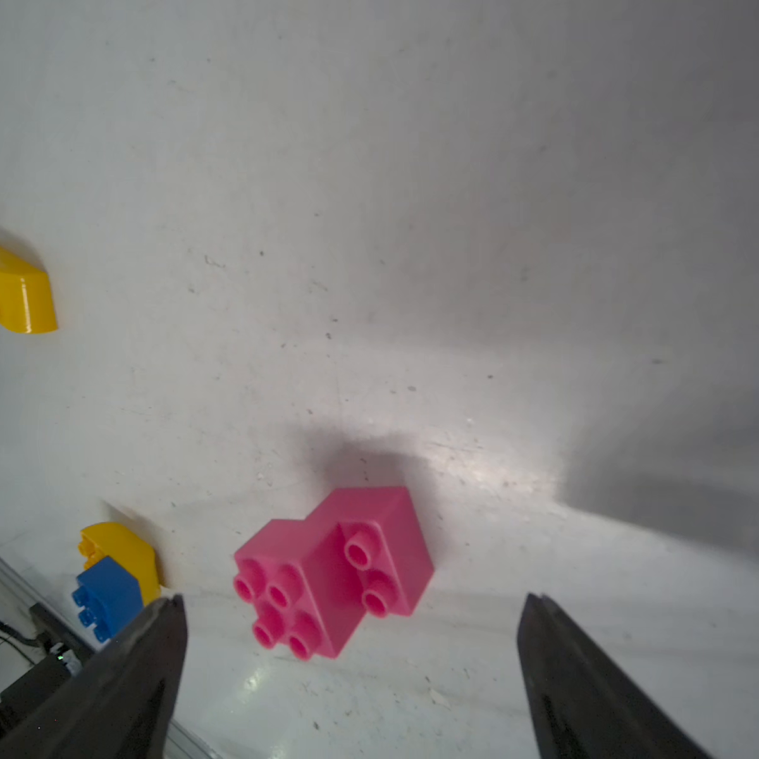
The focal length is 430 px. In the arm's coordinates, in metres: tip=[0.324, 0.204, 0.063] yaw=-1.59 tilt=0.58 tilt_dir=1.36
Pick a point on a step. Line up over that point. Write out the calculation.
Step: pixel (333, 568)
Where the gripper would land: (439, 503)
Offset right in the image ≈ -0.022 m
Offset up in the image ≈ -0.014 m
Image right, in the arm's axes = (cos(yaw), sin(yaw)) = (cos(-1.59), sin(-1.59)) = (-0.019, -1.000)
Image up, in the arm's axes = (-sin(yaw), cos(yaw)) = (1.000, -0.019)
Move = offset right × image right + offset up × image up = -0.022 × (-0.019, -1.000) + (-0.014) × (1.000, -0.019) = (-0.014, 0.022) m
Goal = tip + move = (0.324, 0.204) + (-0.014, 0.022) = (0.310, 0.226) m
Distance to move = √((-0.014)² + 0.022²) = 0.026 m
Lined up before the move (within 0.02 m)? 0.026 ≥ 0.02, so no
